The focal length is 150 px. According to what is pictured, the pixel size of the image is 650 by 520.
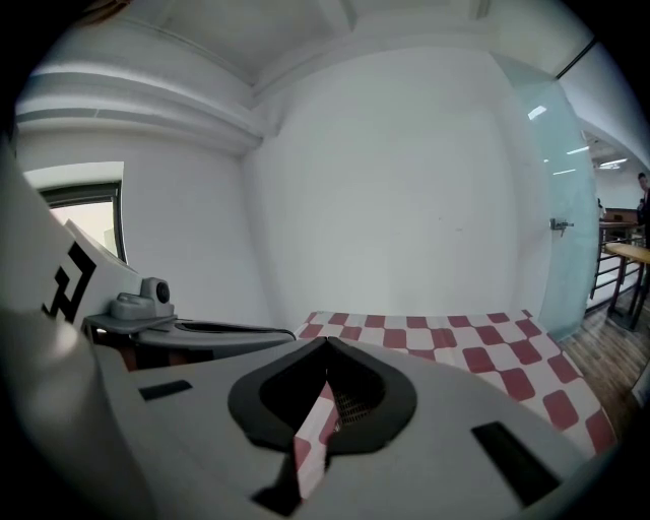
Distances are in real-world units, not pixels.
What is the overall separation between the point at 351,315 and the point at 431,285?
0.68 m

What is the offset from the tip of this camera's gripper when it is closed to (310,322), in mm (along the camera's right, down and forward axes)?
(-57, 187, 459)

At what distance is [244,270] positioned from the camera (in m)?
1.32

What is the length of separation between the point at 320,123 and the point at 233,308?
1650 mm

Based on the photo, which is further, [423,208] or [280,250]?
[280,250]

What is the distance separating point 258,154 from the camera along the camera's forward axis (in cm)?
118.9

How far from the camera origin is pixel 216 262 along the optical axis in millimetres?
1082

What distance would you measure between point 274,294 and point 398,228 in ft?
4.13

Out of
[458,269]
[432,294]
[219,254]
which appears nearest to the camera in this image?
[458,269]

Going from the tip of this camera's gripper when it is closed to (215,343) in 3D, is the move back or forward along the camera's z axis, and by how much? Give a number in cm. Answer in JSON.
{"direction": "back", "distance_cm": 4.1}

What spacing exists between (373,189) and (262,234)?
103.2 centimetres

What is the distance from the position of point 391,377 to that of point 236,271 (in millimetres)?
1455

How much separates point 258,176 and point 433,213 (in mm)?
1440

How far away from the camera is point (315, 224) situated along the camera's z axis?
113.1 cm

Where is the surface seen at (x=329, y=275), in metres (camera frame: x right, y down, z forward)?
(0.022, 0.119, 1.180)

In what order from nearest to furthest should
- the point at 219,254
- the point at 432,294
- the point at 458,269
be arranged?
1. the point at 458,269
2. the point at 432,294
3. the point at 219,254

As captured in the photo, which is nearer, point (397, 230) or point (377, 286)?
point (397, 230)

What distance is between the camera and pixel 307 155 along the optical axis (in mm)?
1024

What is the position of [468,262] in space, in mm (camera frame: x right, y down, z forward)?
(901, 13, 767)

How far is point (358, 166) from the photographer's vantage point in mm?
914

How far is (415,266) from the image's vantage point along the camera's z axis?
0.92 meters

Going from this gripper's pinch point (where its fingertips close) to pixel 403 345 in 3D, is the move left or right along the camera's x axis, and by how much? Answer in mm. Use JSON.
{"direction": "right", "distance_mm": 213}

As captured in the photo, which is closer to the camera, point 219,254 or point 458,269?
point 458,269

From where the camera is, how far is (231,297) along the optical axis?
116.9cm

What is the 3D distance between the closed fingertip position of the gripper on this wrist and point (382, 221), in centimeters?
96.4

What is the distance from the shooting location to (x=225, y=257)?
1.16 meters

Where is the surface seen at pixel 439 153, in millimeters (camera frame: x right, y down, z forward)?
(692, -657, 701)
